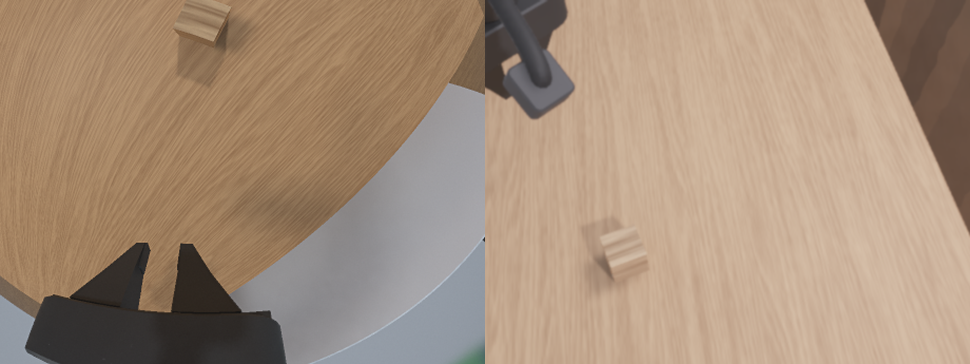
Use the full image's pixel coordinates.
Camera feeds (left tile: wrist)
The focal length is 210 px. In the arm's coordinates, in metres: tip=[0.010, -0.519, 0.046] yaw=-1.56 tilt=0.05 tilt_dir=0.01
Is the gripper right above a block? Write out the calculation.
Block: pixel (201, 20)
Spot straight below the gripper: (184, 171)
Error right in the image ~ 0.025 m
Error up in the image ~ 0.146 m
Image right, in the arm's axes = (cos(yaw), sin(yaw)) = (cos(-1.56), sin(-1.56)) = (0.011, -1.000)
Image up, in the arm's axes = (-sin(yaw), cos(yaw)) = (1.000, 0.011)
Move = error right * image right + error up * image up = 0.025 * (0.011, -1.000) + 0.146 * (1.000, 0.011) = (0.146, -0.023) m
New position = tip + move = (0.010, -0.519) + (0.146, -0.023) = (0.156, -0.542) m
Length of the move = sqrt(0.146**2 + (-0.023)**2) = 0.148 m
Lined up (within 0.02 m)? 0.148 >= 0.02, so no
